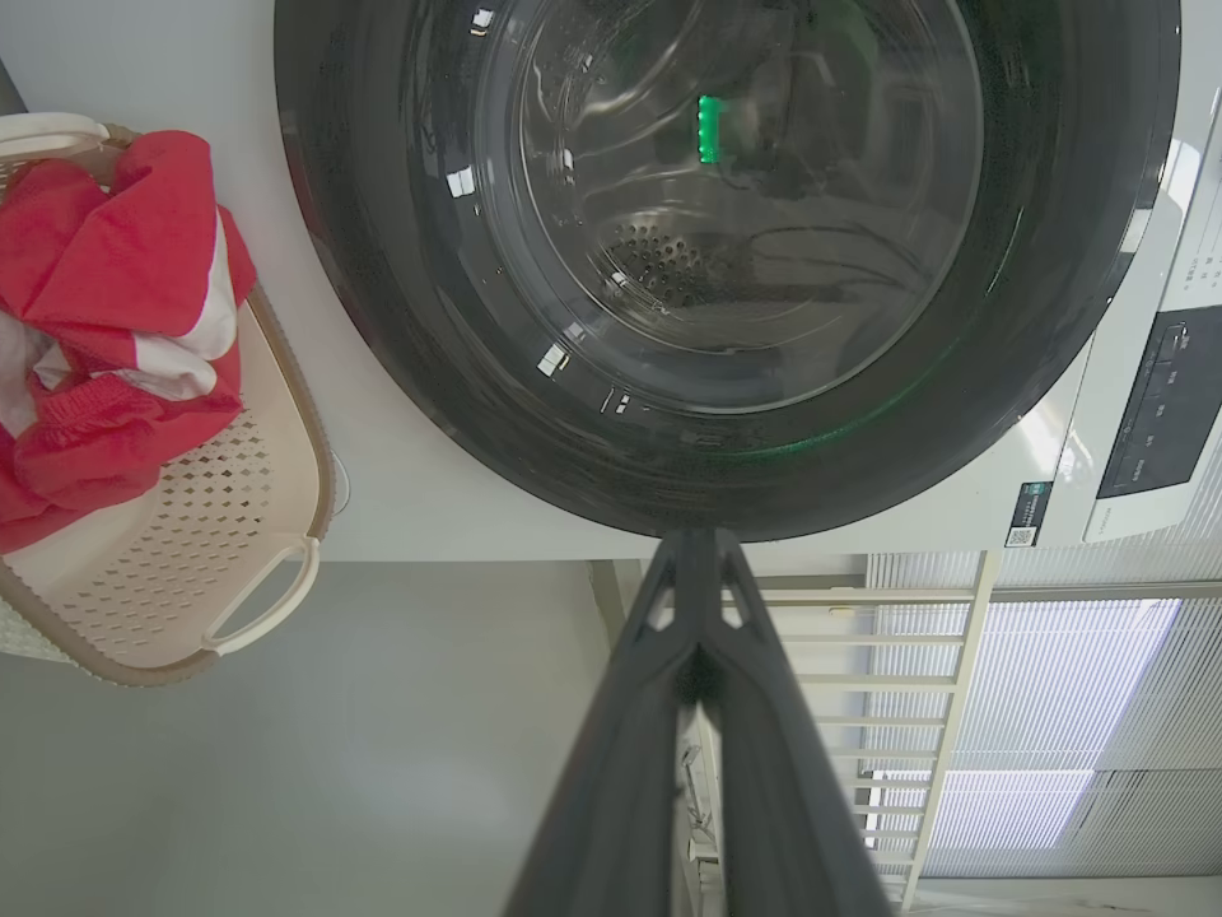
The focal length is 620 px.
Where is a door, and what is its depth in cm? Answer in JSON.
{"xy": [391, 320], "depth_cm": 40.1}
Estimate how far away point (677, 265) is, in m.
0.45
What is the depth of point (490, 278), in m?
0.42
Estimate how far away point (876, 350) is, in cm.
42.9
